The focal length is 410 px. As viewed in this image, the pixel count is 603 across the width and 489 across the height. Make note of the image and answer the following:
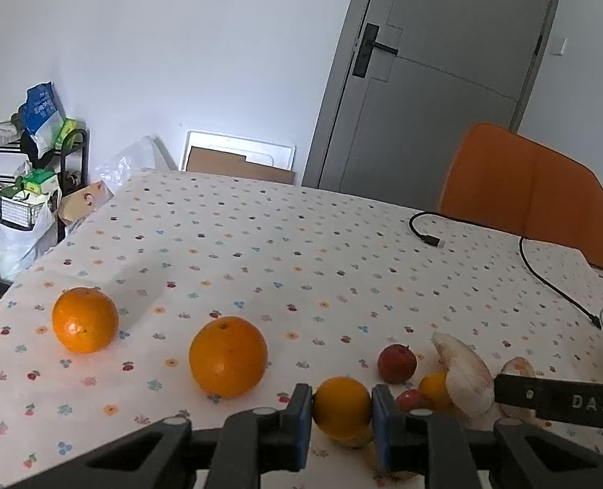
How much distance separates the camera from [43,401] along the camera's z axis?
0.557 ft

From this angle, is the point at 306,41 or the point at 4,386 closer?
the point at 4,386

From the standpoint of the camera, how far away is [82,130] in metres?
1.56

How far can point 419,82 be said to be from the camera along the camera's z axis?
1585 millimetres

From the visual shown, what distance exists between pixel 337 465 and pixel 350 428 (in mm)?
65

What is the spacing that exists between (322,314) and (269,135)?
1.50 meters

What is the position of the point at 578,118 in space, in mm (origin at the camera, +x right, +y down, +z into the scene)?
(1022, -522, 1248)

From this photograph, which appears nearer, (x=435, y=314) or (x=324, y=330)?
(x=324, y=330)

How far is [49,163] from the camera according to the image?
1.49 metres

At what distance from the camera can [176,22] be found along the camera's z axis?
57.62 inches

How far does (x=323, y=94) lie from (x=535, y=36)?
101.3cm

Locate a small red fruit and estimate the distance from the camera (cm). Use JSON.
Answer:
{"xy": [397, 363], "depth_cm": 23.5}

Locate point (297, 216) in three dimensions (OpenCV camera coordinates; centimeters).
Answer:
(-0.4, -3.1, 45.3)

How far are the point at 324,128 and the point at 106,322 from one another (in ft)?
5.13

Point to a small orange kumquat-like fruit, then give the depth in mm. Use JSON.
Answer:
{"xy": [343, 406], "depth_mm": 130}

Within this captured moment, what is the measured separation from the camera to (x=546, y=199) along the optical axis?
775 millimetres

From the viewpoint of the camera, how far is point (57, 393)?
0.18 m

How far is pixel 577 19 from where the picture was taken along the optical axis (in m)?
1.25

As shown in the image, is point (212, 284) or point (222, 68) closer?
point (212, 284)
